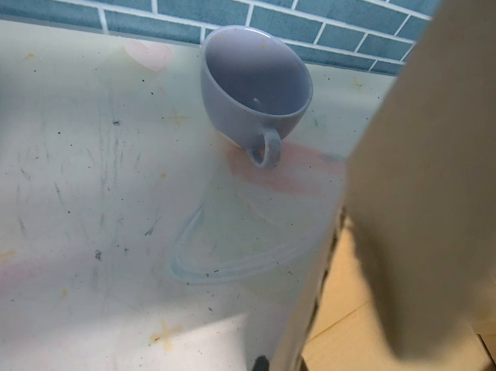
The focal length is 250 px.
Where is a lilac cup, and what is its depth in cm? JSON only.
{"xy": [255, 91], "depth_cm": 32.2}
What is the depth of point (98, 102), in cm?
26.6
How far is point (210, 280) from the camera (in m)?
0.237
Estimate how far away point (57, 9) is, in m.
0.300
